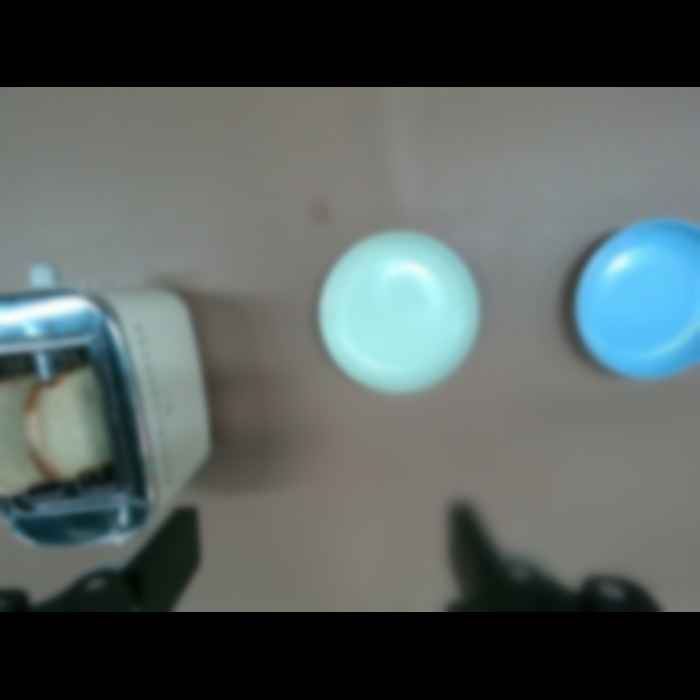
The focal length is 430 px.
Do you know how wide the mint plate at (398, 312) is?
0.201 m

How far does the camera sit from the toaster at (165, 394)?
0.441 m

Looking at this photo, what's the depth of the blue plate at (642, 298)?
0.541 m

